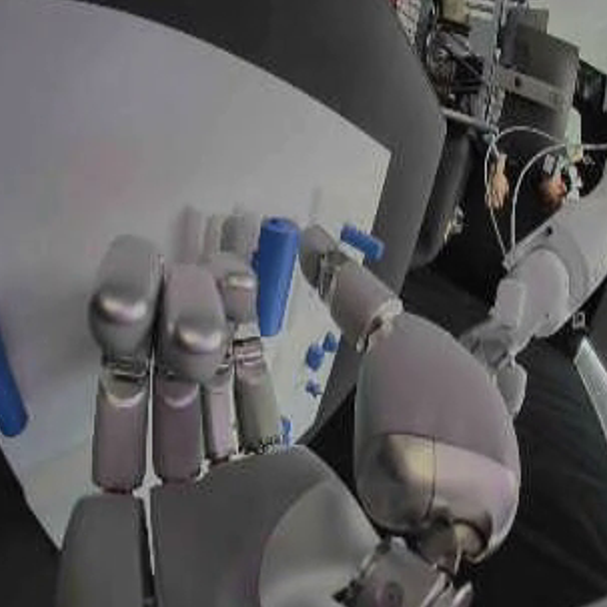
larger camera distance the spot at pixel <427, 105> or the spot at pixel <369, 135>: the spot at pixel <427, 105>
larger camera distance the spot at pixel <97, 75> or the spot at pixel <385, 61>: the spot at pixel <385, 61>
estimated depth of the spot at pixel <233, 63>: 4.3in
the spot at pixel <295, 9> depth (from camera): 4.9in
